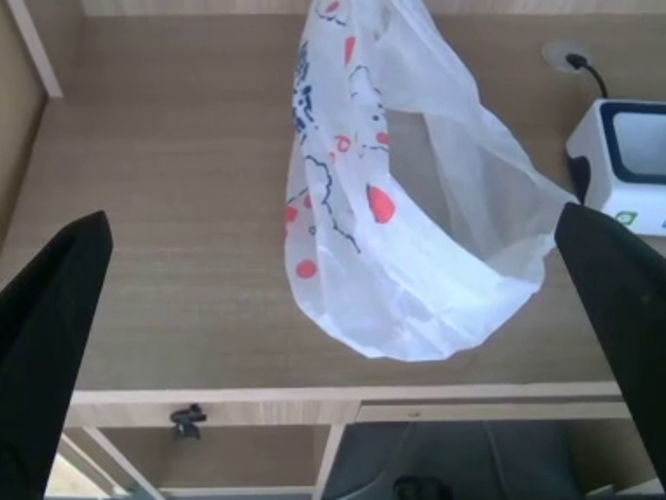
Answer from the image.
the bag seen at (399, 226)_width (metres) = 0.279
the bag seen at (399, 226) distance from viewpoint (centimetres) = 40.1
